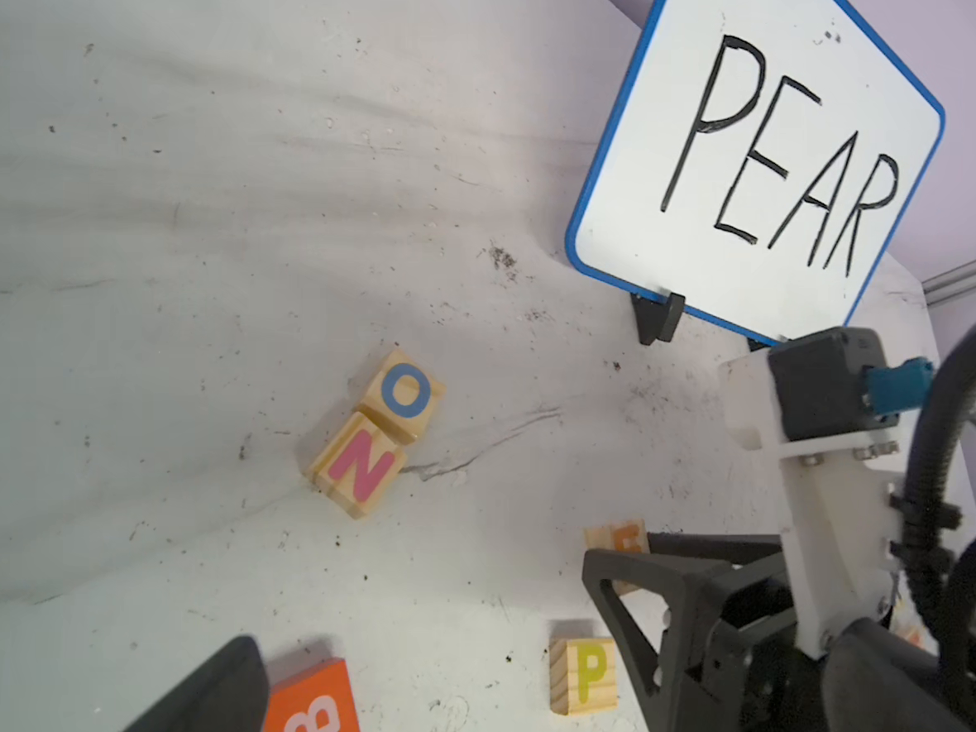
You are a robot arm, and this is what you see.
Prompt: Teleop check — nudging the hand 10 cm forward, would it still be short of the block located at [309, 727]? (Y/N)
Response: N

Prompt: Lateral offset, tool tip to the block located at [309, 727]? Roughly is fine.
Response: left 3 in

